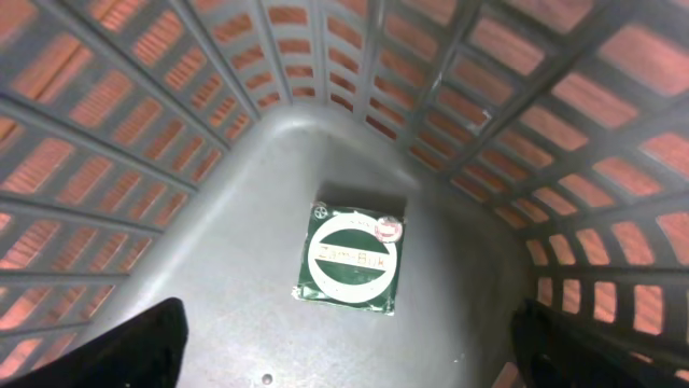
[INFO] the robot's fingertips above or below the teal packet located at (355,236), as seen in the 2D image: below
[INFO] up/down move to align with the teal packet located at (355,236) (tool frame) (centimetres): down: 5.0
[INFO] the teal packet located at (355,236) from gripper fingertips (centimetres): 12.8
